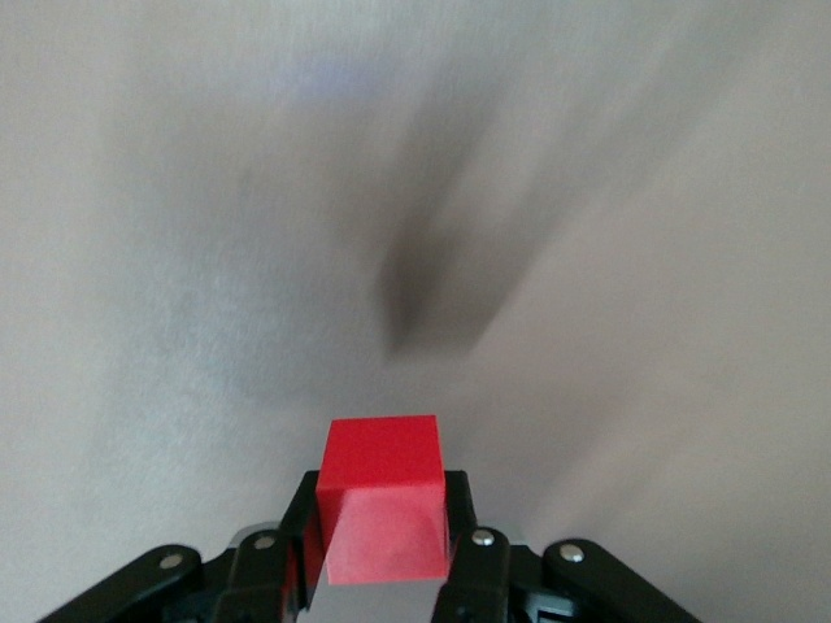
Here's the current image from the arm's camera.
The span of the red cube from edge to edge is 0.034 m.
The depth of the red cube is 0.141 m.
